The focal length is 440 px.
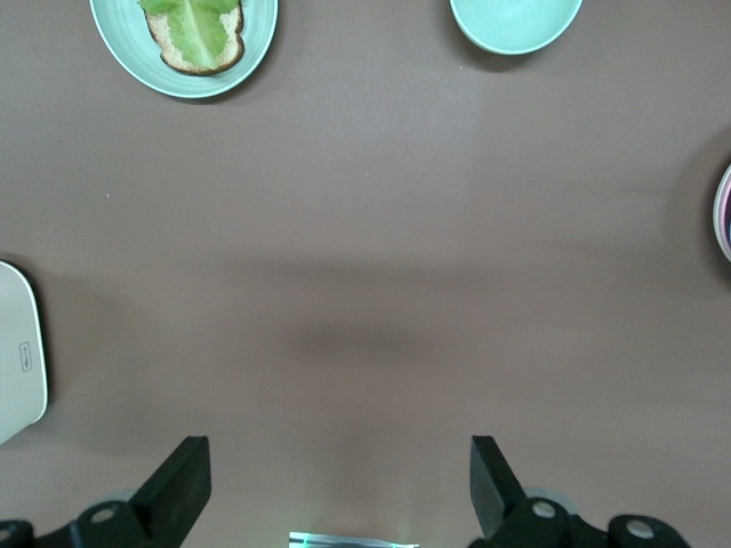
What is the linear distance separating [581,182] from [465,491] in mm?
446

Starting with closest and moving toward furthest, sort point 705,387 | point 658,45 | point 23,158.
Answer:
point 658,45
point 23,158
point 705,387

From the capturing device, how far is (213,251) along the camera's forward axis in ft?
1.807

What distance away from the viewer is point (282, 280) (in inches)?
21.94

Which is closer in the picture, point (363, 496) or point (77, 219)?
point (77, 219)

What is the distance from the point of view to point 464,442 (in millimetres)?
608

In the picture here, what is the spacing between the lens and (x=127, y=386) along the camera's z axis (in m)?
0.601

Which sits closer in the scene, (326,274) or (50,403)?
(326,274)

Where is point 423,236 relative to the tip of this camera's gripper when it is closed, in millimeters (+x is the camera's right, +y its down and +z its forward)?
(76, -113, 374)

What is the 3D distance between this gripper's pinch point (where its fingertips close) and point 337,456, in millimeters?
492

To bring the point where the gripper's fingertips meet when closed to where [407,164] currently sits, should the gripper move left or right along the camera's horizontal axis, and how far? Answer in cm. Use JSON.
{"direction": "right", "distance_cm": 5.5}

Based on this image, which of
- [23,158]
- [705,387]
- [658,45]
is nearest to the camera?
[658,45]

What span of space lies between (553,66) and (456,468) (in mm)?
526

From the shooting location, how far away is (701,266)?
54.0cm

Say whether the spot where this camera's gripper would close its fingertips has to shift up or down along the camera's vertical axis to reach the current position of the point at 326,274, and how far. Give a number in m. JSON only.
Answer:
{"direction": "up", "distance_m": 0.068}

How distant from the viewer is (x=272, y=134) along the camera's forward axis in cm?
51.4

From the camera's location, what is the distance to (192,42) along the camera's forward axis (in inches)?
17.95

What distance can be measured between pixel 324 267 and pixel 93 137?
0.315 m

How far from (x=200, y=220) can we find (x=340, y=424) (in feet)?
1.066

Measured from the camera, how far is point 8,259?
0.561 m

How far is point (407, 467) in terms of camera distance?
0.620 metres

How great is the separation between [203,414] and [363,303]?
0.276 m

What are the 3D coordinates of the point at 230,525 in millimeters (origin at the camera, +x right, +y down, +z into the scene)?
(-207, 368, 654)

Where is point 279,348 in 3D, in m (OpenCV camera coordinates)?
(-0.118, 0.092, 0.581)

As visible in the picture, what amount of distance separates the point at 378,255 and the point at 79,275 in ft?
1.262

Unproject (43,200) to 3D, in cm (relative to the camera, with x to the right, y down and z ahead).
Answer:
(-40.1, -9.7, 54.1)

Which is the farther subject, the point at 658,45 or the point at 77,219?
the point at 77,219
